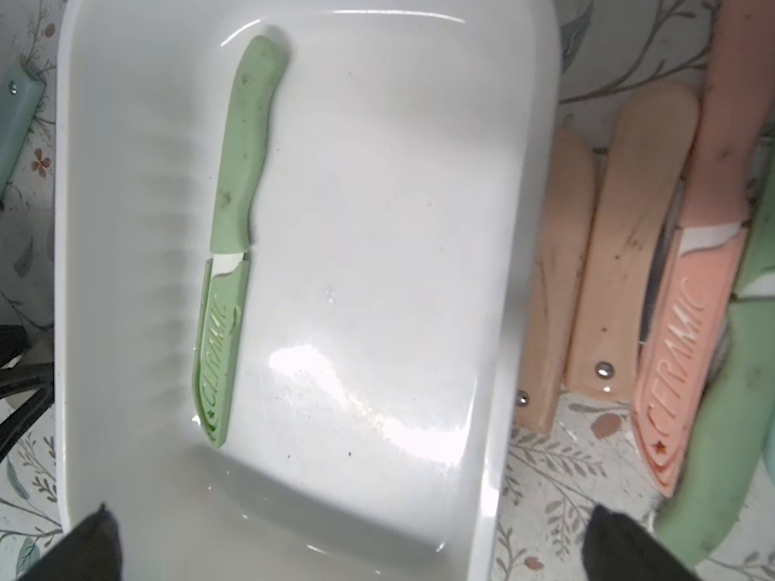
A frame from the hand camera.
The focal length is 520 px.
For the fingers to line up with the green ceramic fruit knife at (264,59), the hand should shift 43 millimetres to the left.
For the fingertips to be even with the green ceramic fruit knife at (264,59), the arm must advance 162 millimetres.
The vertical component of the green ceramic fruit knife at (264,59)'s offset from the gripper axis, in the wrist image, is 56 millimetres up.
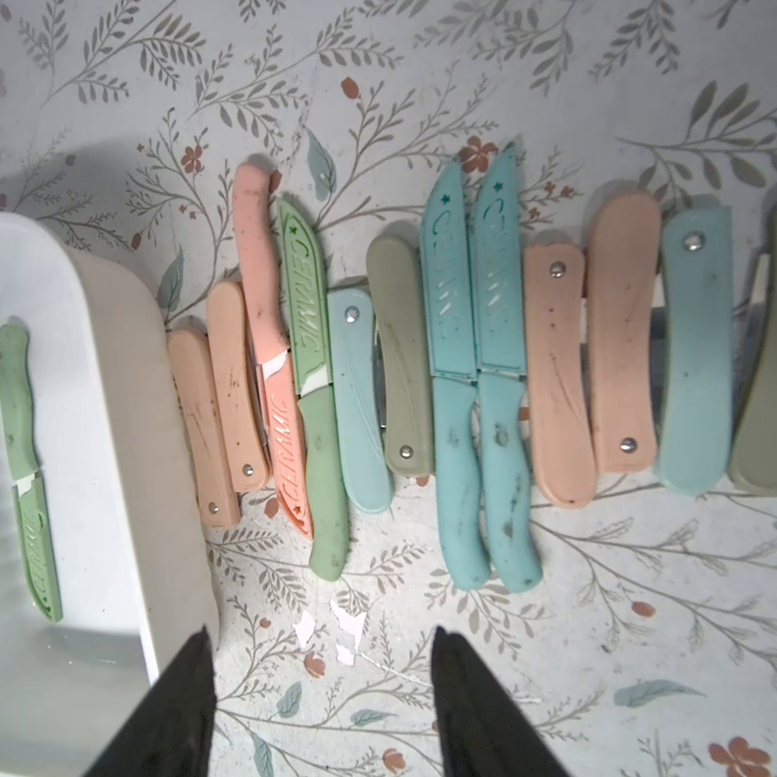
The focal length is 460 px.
For the fingers to line up with the green ceramic fruit knife at (303,256), the hand should shift 15 millimetres to the left.
For the fingertips to be even with the green ceramic fruit knife at (303,256), the arm must advance 156 millimetres.
The vertical component of the green ceramic fruit knife at (303,256)'s offset from the gripper axis, in the wrist image, is 48 millimetres up.
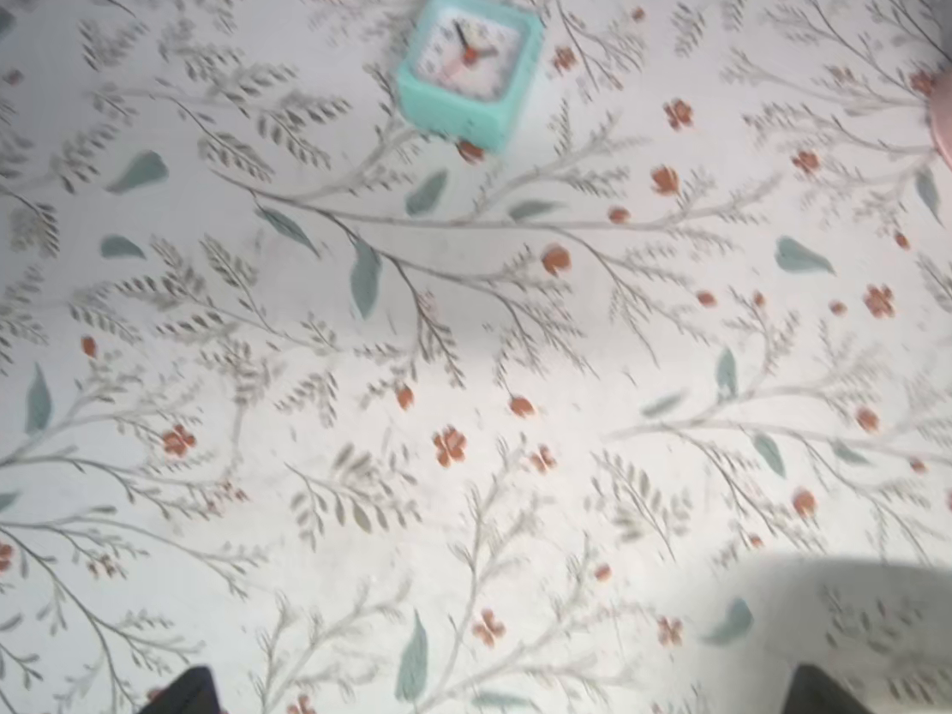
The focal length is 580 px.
For the fingers to line up with the teal clock, the hand should shift 12 millimetres to the left.
For the fingertips to be even with the teal clock, the arm must advance 267 millimetres.
The vertical component of the teal clock's offset from the gripper axis, in the wrist image, is 90 millimetres up.
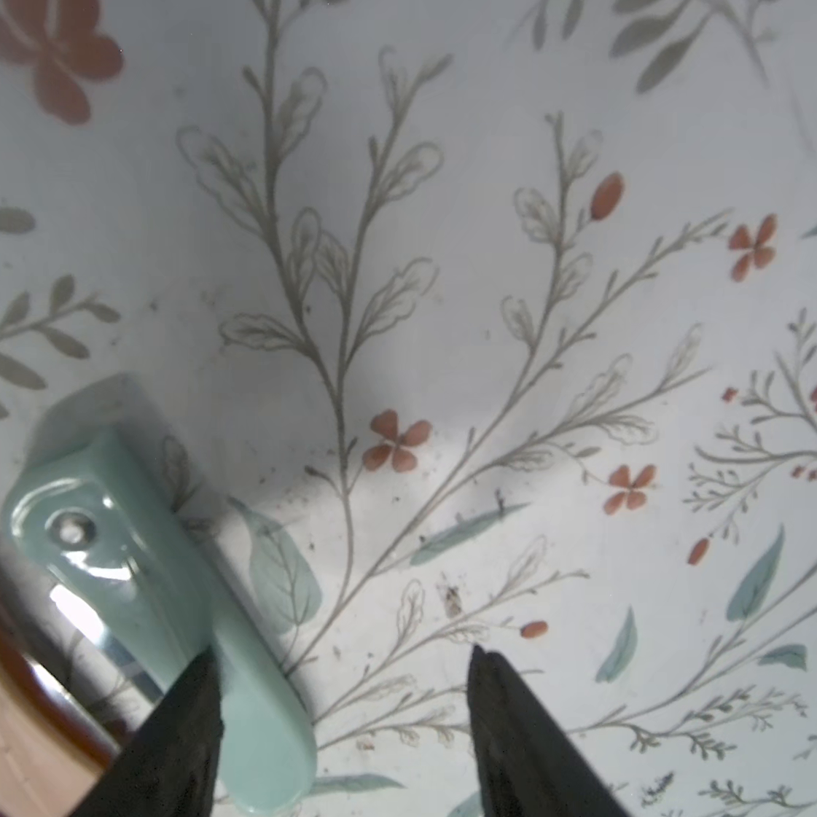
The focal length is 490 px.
For the fingers to line up with the teal folding fruit knife at (90,521), the hand should shift 44 millimetres to the left.
The vertical component of the teal folding fruit knife at (90,521)'s offset from the gripper axis, in the wrist image, is 36 millimetres up.
